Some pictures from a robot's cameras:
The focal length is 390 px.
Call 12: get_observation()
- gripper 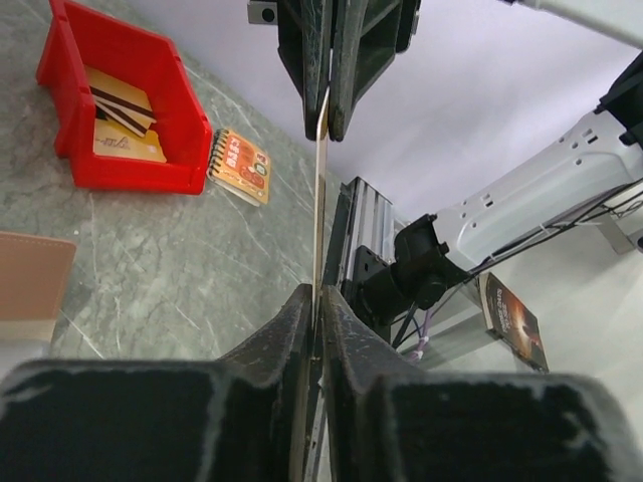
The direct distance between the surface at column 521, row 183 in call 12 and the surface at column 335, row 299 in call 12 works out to 333 mm.
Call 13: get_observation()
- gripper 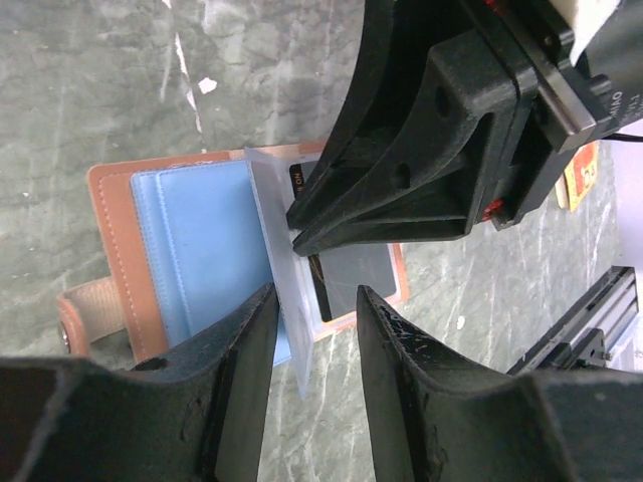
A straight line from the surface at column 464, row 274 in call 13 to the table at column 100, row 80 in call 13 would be 267 mm long.
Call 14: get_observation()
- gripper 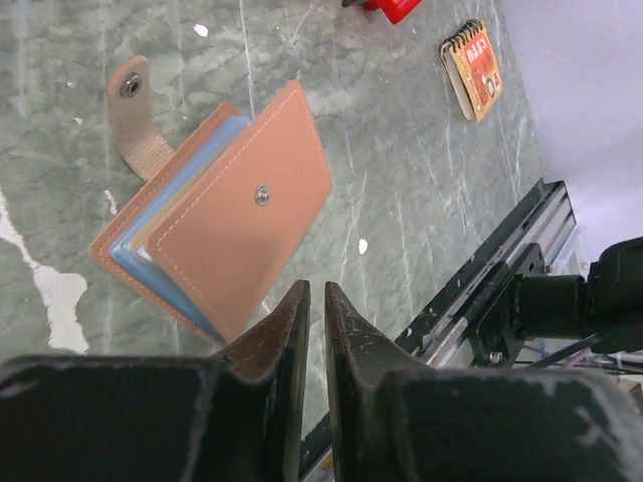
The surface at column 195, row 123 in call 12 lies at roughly 401 mm from the camera.
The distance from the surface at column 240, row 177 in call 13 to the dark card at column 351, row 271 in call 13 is 82 mm.
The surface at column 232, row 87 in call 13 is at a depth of 184 mm.
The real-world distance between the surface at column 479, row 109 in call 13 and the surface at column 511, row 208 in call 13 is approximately 77 mm.
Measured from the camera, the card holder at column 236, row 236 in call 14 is 165 mm away.
